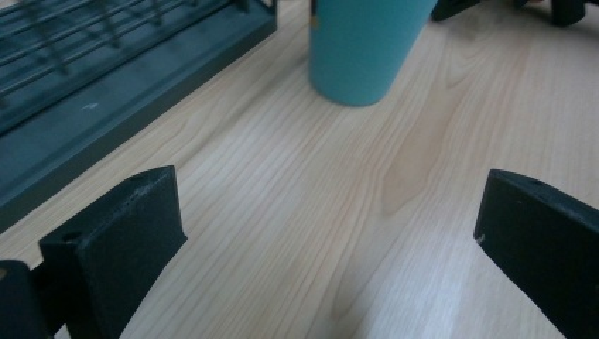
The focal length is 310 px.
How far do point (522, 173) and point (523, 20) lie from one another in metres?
0.203

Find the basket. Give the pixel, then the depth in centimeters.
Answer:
[106,78], 17.3 centimeters

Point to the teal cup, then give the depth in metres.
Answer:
[363, 47], 0.168 metres

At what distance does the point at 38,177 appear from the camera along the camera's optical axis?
143mm

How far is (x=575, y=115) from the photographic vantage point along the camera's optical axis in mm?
222

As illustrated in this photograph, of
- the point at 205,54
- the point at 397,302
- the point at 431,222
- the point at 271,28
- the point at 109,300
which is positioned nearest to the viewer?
the point at 109,300

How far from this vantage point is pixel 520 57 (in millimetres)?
260

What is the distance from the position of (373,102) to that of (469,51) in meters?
0.120

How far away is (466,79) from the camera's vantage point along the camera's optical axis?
0.236m

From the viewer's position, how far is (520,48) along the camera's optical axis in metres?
0.268

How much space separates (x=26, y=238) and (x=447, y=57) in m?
0.300

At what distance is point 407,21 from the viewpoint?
0.156m

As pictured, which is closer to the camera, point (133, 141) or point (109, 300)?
point (109, 300)

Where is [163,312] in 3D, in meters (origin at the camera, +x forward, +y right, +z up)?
(0.127, -0.057, -0.060)

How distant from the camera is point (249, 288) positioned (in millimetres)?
136

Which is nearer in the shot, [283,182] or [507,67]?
[283,182]

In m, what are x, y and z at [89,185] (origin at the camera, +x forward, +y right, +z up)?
(0.158, -0.109, -0.009)

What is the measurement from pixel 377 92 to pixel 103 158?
169 millimetres

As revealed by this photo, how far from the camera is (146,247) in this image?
2.84 inches
